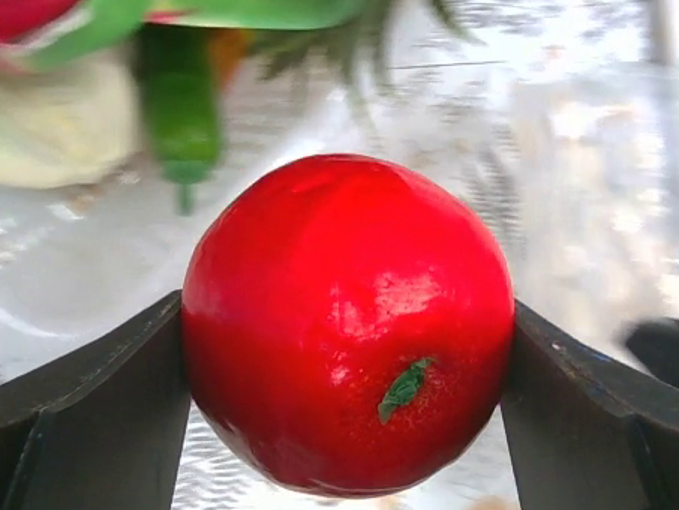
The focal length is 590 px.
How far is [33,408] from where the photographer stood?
0.08 metres

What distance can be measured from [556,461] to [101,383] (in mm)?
76

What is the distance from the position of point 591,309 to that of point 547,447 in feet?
1.10

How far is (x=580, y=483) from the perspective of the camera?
0.09 meters

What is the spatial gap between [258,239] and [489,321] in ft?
0.16

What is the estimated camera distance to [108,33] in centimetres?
17.1

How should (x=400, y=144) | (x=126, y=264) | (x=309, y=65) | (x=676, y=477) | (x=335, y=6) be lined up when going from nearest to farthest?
(x=676, y=477), (x=335, y=6), (x=309, y=65), (x=126, y=264), (x=400, y=144)

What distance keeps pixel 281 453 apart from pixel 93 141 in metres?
0.16

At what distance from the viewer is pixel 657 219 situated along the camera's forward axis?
16.88 inches

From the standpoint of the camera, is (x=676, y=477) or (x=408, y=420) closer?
(x=676, y=477)

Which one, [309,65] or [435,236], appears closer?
[435,236]

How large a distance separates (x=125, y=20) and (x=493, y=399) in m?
0.15

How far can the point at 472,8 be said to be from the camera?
0.36 m

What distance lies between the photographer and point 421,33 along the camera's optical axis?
0.35m

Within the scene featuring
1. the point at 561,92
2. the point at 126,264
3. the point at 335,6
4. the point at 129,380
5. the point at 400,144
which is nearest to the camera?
the point at 129,380

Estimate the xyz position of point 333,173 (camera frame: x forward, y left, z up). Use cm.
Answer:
(12.0, 0.1, 1.7)

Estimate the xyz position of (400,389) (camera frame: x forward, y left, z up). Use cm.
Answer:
(10.7, -1.1, -2.4)

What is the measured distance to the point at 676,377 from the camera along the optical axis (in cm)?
22.6

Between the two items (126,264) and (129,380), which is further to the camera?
(126,264)

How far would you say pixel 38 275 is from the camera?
11.28 inches

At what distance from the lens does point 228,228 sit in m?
0.12

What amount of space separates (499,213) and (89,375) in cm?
32.4

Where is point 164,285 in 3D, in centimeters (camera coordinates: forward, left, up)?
(30.8, 9.1, -1.6)
